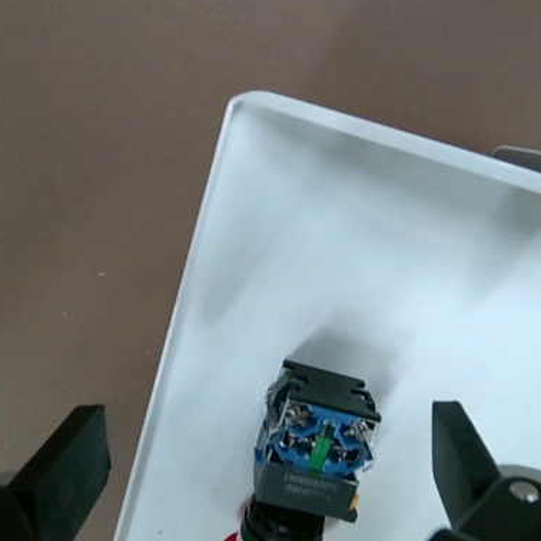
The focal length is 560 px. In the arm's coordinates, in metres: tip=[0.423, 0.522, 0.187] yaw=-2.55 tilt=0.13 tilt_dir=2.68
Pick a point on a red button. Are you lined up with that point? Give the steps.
Red button: pixel (314, 457)
Spot straight below the gripper: (267, 356)
Error right in the picture ≈ 0.012 m
Error up in the picture ≈ -0.014 m
Picture right, in the arm's axes = (cos(yaw), sin(yaw)) = (cos(-2.55), sin(-2.55)) = (-0.830, -0.558)
Picture up, in the arm's axes = (-sin(yaw), cos(yaw)) = (0.558, -0.830)
Move = error right × picture right + error up × picture up = 0.012 × (-0.830, -0.558) + (-0.014) × (0.558, -0.830) = (-0.018, 0.005) m
Goal = tip + move = (0.423, 0.522) + (-0.018, 0.005) = (0.405, 0.527) m
Length of the move = √((-0.018)² + 0.005²) = 0.019 m
Lined up (within 0.02 m)? 0.019 < 0.02, so yes
